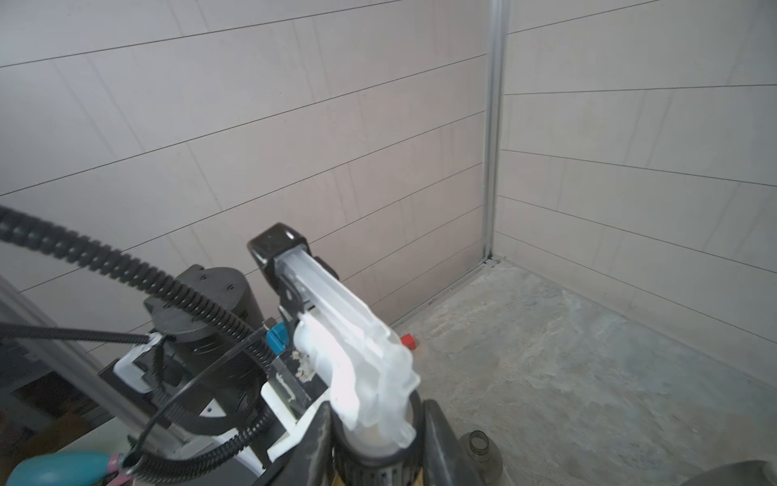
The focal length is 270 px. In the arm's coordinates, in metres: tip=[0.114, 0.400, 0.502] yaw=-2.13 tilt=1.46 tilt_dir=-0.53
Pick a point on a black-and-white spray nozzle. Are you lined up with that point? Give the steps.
Black-and-white spray nozzle: at (349, 344)
Going straight down, the gripper lands at: (378, 413)
Error right in the image ≈ -0.002 m
Error up in the image ≈ 0.002 m
Image right, in the arm's axes = (cos(yaw), sin(yaw)) = (cos(-2.13), sin(-2.13)) = (-0.531, -0.848)
Image up, in the arm's axes = (-sin(yaw), cos(yaw)) = (0.848, -0.531)
Move = error right · image right + error up · image up = -0.002 · (-0.531, -0.848) + 0.002 · (0.848, -0.531) = (0.003, 0.001) m
Goal = tip + move = (0.114, 0.400) + (0.003, 0.001) = (0.117, 0.401) m
Distance to move = √(0.003² + 0.001²) = 0.003 m
Lined up (within 0.02 m)? 0.003 < 0.02, so yes
